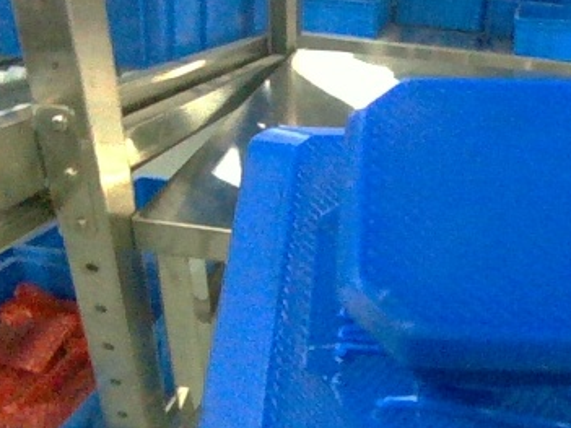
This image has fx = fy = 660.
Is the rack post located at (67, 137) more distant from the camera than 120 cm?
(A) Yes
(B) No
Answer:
(B)
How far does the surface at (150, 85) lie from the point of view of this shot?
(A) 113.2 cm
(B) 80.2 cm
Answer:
(B)
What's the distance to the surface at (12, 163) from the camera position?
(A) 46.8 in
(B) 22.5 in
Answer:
(B)
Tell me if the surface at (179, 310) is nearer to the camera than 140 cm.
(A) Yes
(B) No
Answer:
(A)
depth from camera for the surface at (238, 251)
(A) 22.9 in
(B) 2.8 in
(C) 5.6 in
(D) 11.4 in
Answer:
(B)
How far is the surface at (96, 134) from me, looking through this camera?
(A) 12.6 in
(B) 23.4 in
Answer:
(B)
